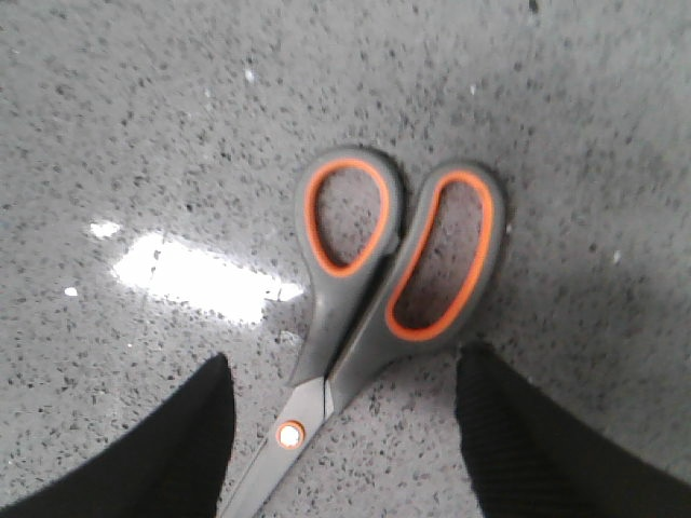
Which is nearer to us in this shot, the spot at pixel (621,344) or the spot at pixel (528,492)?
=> The spot at pixel (528,492).
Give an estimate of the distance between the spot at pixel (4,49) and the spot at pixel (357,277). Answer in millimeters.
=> 167 millimeters.
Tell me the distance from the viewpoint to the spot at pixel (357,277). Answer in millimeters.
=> 197 millimeters.
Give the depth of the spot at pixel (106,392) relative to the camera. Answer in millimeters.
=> 213 millimeters.
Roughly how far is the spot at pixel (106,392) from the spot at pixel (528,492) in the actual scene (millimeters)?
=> 183 millimeters.
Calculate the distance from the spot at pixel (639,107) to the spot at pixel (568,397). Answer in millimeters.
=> 111 millimeters.
